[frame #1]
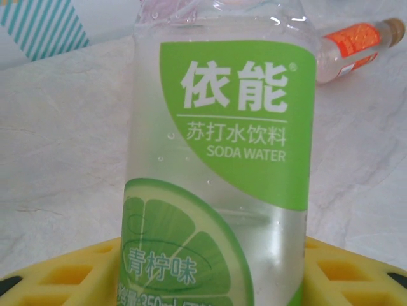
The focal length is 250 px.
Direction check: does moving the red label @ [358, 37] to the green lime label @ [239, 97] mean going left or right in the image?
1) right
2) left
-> 2) left
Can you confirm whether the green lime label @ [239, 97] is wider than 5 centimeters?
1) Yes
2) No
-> 2) No
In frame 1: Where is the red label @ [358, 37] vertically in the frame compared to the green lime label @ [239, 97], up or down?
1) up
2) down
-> 1) up
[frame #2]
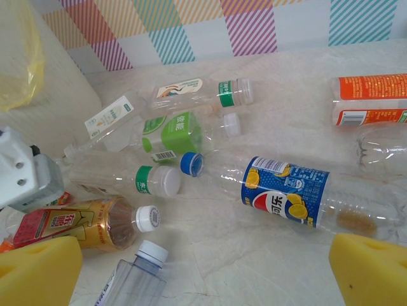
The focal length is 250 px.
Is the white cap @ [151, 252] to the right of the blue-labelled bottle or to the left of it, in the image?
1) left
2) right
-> 1) left
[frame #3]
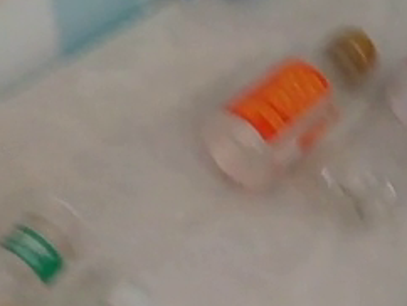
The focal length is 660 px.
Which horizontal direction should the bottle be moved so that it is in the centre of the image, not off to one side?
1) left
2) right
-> 1) left
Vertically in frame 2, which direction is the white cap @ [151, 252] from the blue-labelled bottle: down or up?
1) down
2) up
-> 1) down
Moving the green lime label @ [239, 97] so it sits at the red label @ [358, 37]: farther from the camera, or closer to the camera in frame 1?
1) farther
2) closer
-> 1) farther
